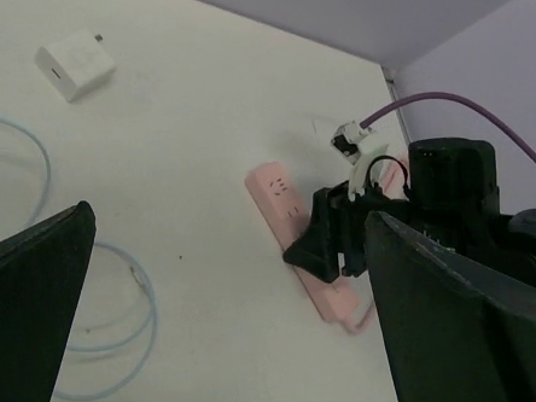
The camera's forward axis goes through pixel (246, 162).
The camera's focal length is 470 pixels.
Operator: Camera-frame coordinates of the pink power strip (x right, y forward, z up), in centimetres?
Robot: (2.6, 57.9, -2.6)
